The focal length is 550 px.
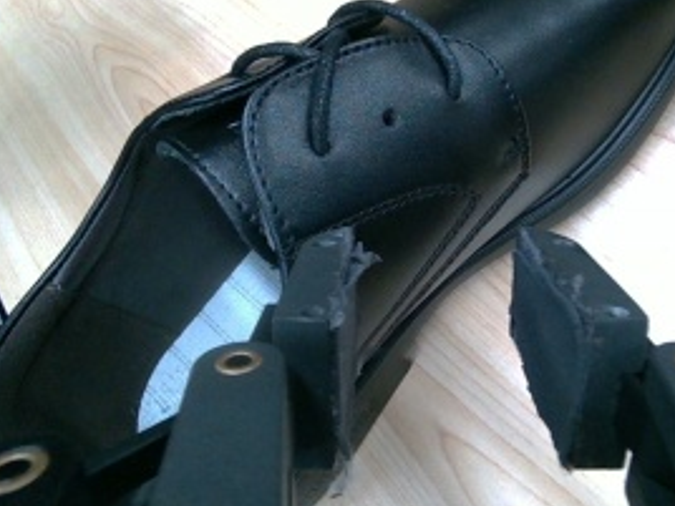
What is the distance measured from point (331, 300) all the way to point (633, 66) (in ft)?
0.46

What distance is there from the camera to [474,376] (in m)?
0.18

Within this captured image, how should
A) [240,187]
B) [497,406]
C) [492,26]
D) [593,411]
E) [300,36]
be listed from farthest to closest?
1. [300,36]
2. [497,406]
3. [492,26]
4. [240,187]
5. [593,411]

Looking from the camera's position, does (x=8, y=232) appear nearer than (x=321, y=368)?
No

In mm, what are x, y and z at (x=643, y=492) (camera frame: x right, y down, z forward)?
(39, 31, 67)

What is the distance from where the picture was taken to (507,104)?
0.14 m

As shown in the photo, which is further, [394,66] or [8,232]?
[8,232]

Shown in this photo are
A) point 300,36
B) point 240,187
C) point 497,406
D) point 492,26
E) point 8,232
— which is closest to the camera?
point 240,187

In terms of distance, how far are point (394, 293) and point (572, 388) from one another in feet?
0.17

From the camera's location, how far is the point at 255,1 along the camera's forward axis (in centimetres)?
29.3

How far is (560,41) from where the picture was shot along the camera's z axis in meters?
0.14

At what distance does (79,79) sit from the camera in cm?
34.1

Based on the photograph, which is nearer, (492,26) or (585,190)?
(492,26)

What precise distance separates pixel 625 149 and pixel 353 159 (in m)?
0.11

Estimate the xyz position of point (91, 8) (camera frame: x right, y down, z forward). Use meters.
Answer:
(-0.154, -0.155, 0.359)

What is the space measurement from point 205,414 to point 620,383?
0.175 ft

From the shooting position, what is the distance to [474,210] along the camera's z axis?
140mm

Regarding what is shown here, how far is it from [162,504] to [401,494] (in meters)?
0.15

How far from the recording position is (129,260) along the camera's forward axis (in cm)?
17.5

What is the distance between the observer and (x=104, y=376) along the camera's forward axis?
0.595ft

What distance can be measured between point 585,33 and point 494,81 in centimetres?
3.6

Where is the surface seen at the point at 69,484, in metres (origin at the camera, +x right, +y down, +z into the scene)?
(-0.027, 0.024, 0.059)

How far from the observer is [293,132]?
118mm
